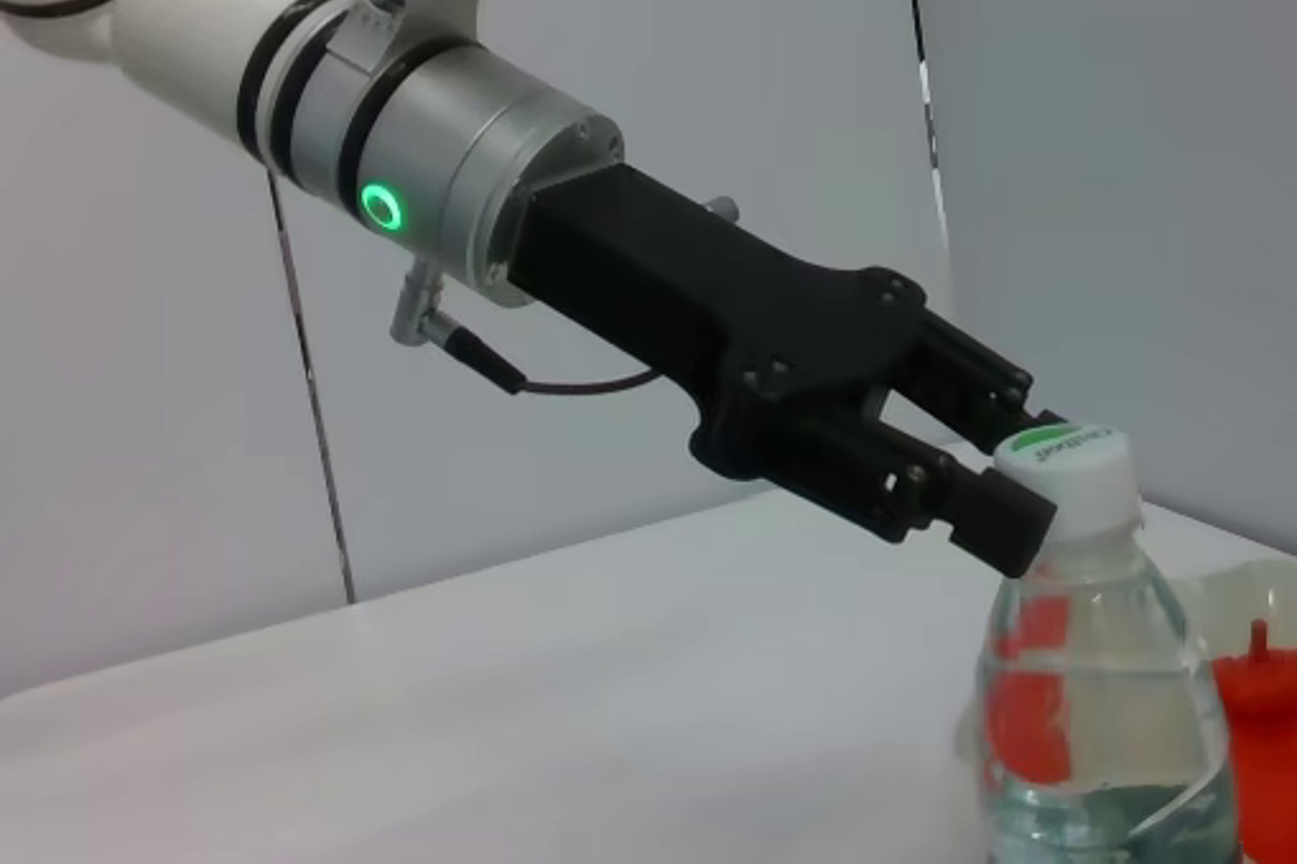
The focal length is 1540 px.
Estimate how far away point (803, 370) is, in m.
0.357
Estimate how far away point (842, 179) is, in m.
0.983
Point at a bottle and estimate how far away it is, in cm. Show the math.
Pixel: (1102, 735)
Edges: (987, 643), (1196, 643)
Apparent size = 1196 - 987 = 209 px
Actual size ~ 5.0 cm
Depth = focal length * actual size / apparent size = 1540 * 5.0 / 209 = 36.8 cm
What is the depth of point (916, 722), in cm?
63.4
